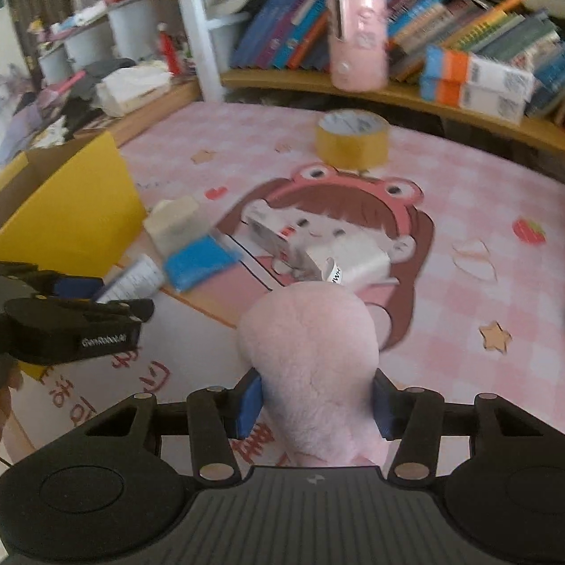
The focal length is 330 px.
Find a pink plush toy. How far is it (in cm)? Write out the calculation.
Pixel: (311, 356)
Opposite edges: (262, 379), (376, 370)
Size in the image = √((376 − 262)² + (379 − 370)²) = 114 px
Real size ≈ 4.2 cm
Depth = focal length × real size / size in the image = 330 × 4.2 / 114 = 12.2 cm
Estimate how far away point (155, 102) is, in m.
0.496
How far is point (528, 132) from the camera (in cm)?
33.1
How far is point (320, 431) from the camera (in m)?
0.106
